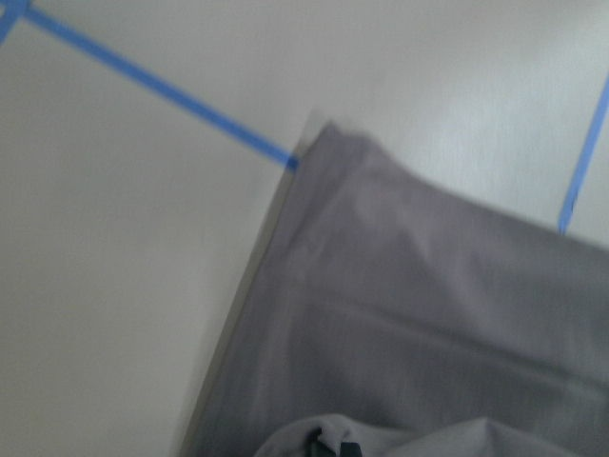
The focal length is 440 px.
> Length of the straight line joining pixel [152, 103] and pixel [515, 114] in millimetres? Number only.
261
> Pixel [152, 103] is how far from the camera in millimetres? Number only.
281
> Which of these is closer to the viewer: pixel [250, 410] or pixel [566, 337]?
pixel [250, 410]
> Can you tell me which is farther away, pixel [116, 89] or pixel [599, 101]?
pixel [599, 101]
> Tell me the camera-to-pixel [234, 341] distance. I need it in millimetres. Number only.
267
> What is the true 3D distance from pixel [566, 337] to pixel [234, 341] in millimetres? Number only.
229
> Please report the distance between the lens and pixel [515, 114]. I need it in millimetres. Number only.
334
